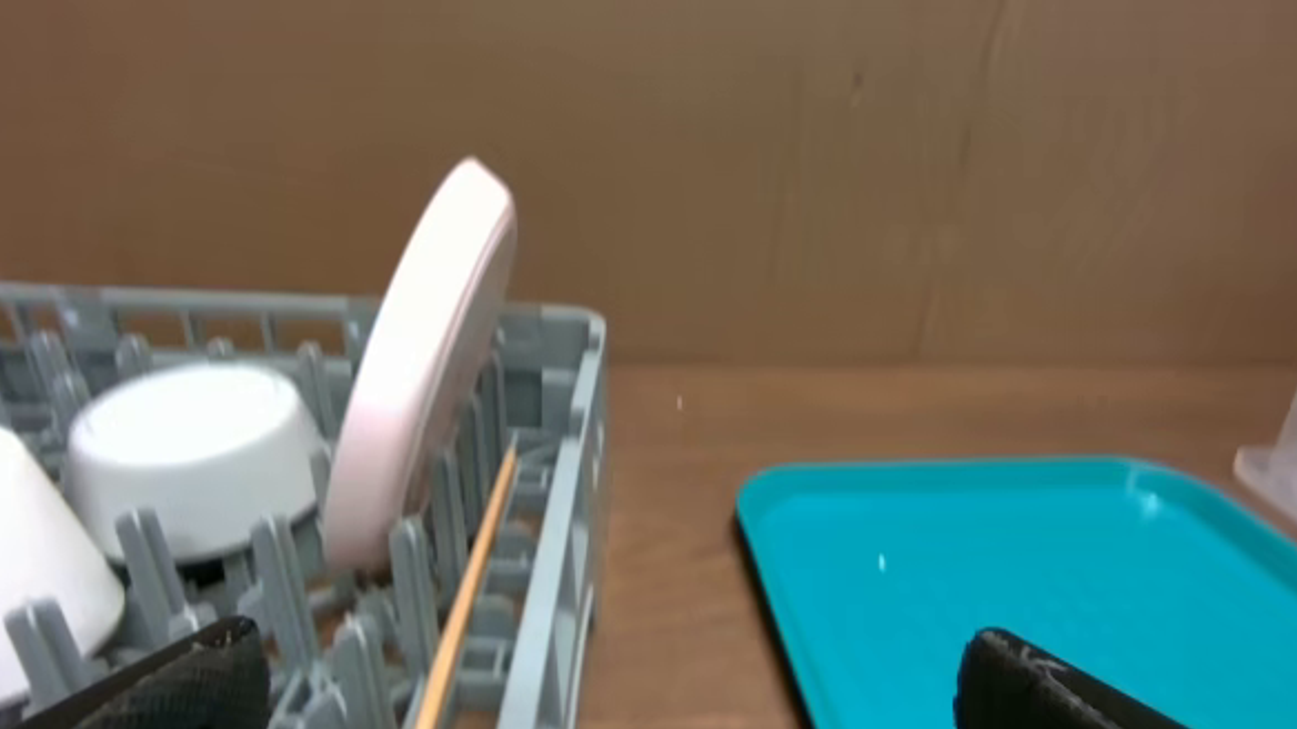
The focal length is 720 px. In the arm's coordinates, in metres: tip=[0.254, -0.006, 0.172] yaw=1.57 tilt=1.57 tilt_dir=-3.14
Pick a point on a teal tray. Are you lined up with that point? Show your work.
Teal tray: pixel (1096, 554)
Going straight down, the gripper lands: below the picture
Offset right in the picture ≈ 0.280 m
Offset up in the picture ≈ 0.258 m
Picture right, in the arm's axes = (cos(yaw), sin(yaw)) = (cos(1.57), sin(1.57)) = (0.001, 1.000)
Picture up, in the arm's axes = (-sin(yaw), cos(yaw)) = (-1.000, 0.001)
Move = offset right × picture right + offset up × picture up = 0.280 × (0.001, 1.000) + 0.258 × (-1.000, 0.001) = (-0.258, 0.280) m
Target = tip + move = (0.254, -0.006) + (-0.258, 0.280) = (-0.004, 0.274) m
Distance to move = √((-0.258)² + 0.280²) = 0.381 m
Lined up (within 0.02 m)? 0.381 ≥ 0.02, so no
